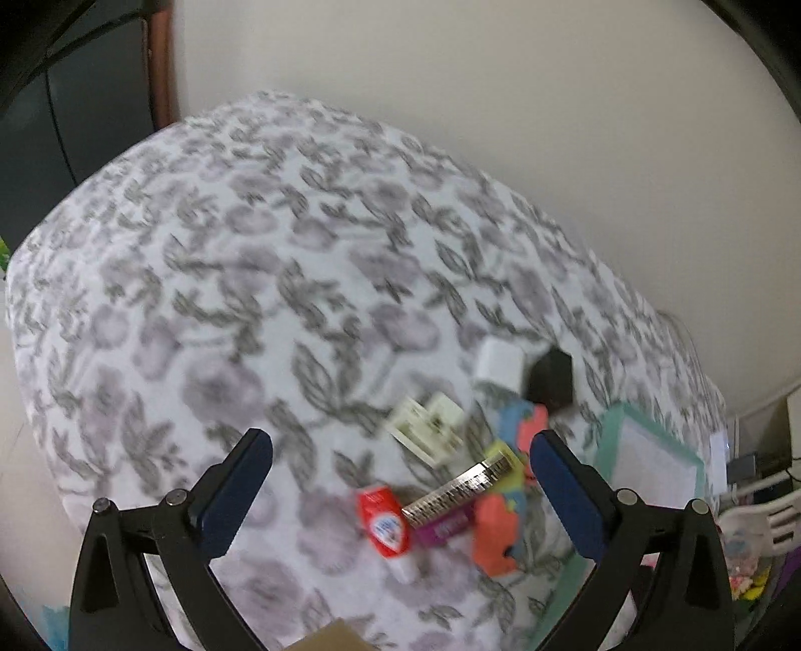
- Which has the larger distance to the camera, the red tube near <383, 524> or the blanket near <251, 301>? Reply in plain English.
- Looking at the red tube near <383, 524> and the blanket near <251, 301>, the one further back is the blanket.
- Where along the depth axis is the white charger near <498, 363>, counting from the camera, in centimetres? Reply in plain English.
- From the viewpoint of this photo, the white charger near <498, 363> is 23.9 cm away.
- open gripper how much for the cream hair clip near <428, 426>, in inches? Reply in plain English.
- Measured across, the cream hair clip near <428, 426> comes to 1.9 in.
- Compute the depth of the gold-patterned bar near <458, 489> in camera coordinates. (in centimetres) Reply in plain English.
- The gold-patterned bar near <458, 489> lies at roughly 17.8 cm from the camera.
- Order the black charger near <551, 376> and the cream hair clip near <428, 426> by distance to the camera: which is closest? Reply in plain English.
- Of the black charger near <551, 376> and the cream hair clip near <428, 426>, the lower depth value goes to the cream hair clip.
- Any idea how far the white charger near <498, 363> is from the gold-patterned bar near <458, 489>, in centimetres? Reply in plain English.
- The distance separating the white charger near <498, 363> and the gold-patterned bar near <458, 489> is roughly 10.6 cm.
